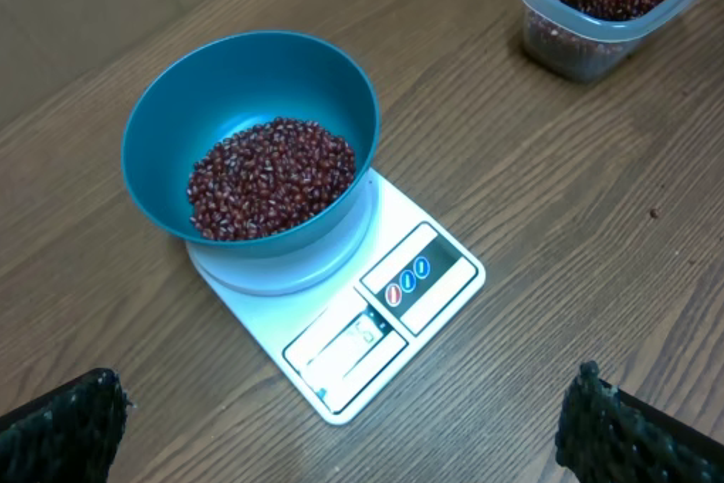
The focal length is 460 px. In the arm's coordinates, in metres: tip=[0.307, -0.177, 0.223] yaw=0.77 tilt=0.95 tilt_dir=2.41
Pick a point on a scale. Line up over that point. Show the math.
Scale: at (342, 304)
Spot straight below the gripper: (380, 451)
Error right in the image ~ -0.023 m
Error up in the image ~ 0.092 m
Image right, in the arm's axes = (cos(yaw), sin(yaw)) = (cos(0.77), sin(0.77)) = (0.718, 0.696)
Image up, in the arm's axes = (-sin(yaw), cos(yaw)) = (-0.696, 0.718)
Move = error right * image right + error up * image up = -0.023 * (0.718, 0.696) + 0.092 * (-0.696, 0.718) = (-0.081, 0.050) m
Goal = tip + move = (0.307, -0.177) + (-0.081, 0.050) = (0.226, -0.127) m
Length of the move = sqrt((-0.081)**2 + 0.050**2) = 0.095 m
Lined up before moving (within 0.02 m)? 0.095 >= 0.02, so no
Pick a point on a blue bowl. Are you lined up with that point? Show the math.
Blue bowl: at (260, 76)
Spot straight below the gripper: (380, 451)
Error right in the image ~ -0.083 m
Error up in the image ~ 0.256 m
Image right, in the arm's axes = (cos(yaw), sin(yaw)) = (cos(0.77), sin(0.77)) = (0.718, 0.696)
Image up, in the arm's axes = (-sin(yaw), cos(yaw)) = (-0.696, 0.718)
Move = error right * image right + error up * image up = -0.083 * (0.718, 0.696) + 0.256 * (-0.696, 0.718) = (-0.238, 0.126) m
Goal = tip + move = (0.307, -0.177) + (-0.238, 0.126) = (0.069, -0.051) m
Length of the move = sqrt((-0.238)**2 + 0.126**2) = 0.269 m
Lined up (within 0.02 m)? 0.269 >= 0.02, so no
